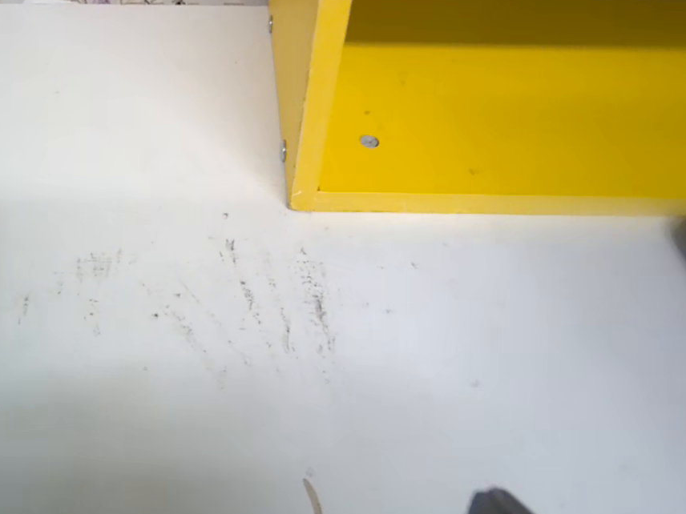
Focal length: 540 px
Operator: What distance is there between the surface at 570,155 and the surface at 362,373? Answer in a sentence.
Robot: A straight line from the surface at 570,155 to the surface at 362,373 would be 166 mm long.
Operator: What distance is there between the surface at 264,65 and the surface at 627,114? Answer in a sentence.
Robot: A straight line from the surface at 264,65 to the surface at 627,114 would be 209 mm long.
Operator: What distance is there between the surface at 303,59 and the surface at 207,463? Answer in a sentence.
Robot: A straight line from the surface at 303,59 to the surface at 207,463 would be 152 mm long.
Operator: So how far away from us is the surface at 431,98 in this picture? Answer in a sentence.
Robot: From the lens, the surface at 431,98 is about 321 mm away.
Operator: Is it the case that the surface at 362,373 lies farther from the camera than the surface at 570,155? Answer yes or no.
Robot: no
